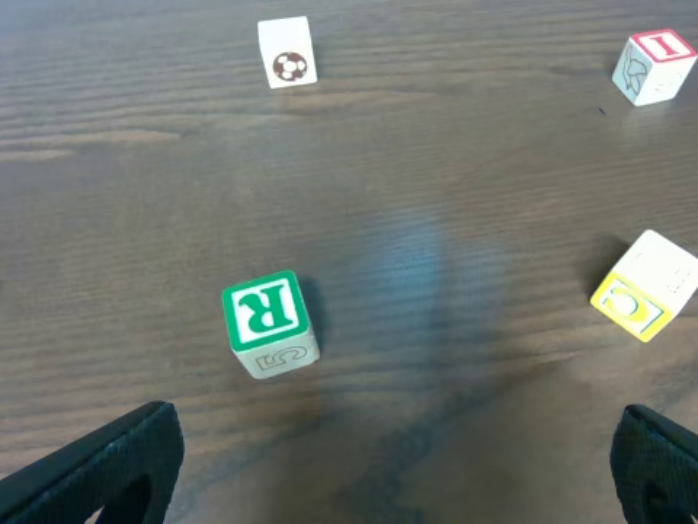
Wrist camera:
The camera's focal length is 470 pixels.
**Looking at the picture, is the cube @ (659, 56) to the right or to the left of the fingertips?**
right

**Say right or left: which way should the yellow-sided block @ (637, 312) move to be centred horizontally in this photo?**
left

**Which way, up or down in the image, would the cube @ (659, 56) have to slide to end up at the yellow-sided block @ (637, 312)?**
down

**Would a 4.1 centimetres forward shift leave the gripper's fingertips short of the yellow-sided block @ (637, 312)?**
yes

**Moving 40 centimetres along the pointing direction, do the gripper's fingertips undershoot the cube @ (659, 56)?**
no

